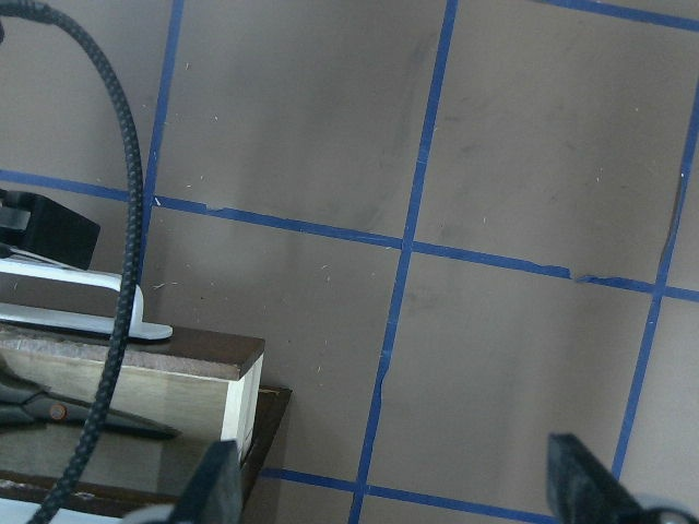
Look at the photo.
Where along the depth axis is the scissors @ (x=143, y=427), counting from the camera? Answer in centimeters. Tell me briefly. From the lens, the scissors @ (x=143, y=427) is about 35.3 centimeters away.
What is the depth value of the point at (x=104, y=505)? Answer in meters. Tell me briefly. The distance between the lens and the point at (x=104, y=505) is 0.274 meters.
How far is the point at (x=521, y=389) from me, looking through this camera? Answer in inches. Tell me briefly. Looking through the camera, the point at (x=521, y=389) is about 18.8 inches away.
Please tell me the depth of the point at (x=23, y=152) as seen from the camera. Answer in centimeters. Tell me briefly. From the lens, the point at (x=23, y=152) is about 46.6 centimeters away.
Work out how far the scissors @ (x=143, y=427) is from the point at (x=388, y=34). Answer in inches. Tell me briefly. As the crow flies, the scissors @ (x=143, y=427) to the point at (x=388, y=34) is 14.9 inches.
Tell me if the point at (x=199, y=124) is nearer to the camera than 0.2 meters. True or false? False
